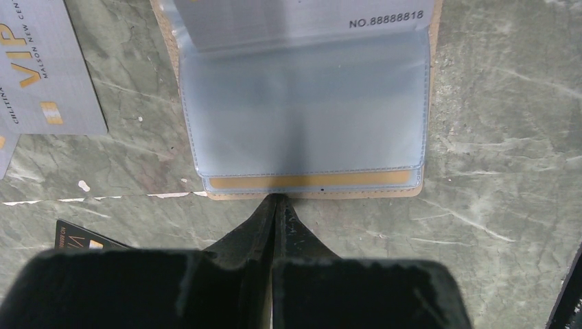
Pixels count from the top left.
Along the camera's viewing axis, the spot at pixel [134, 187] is 16.0 cm out.
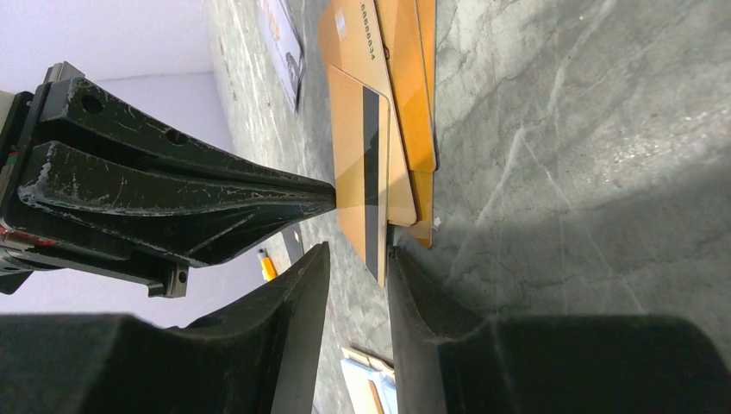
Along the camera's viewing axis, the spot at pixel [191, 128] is 79.9 cm out.
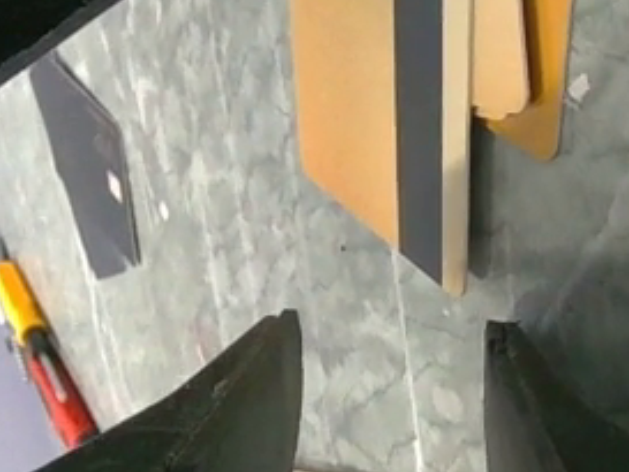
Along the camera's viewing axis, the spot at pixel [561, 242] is 13.2 cm out.
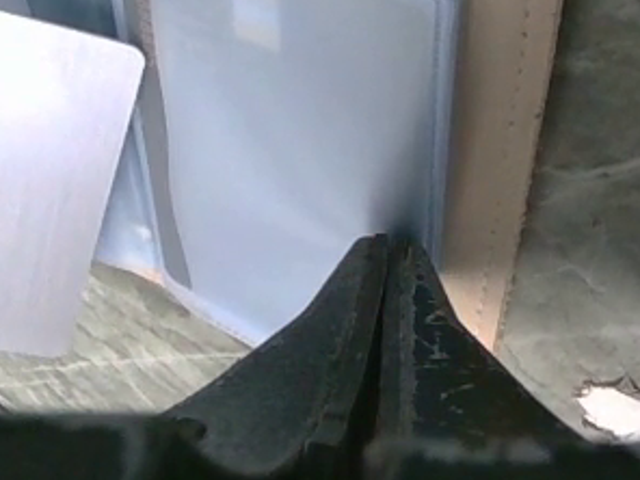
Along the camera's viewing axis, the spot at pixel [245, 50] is 14.8 cm out.
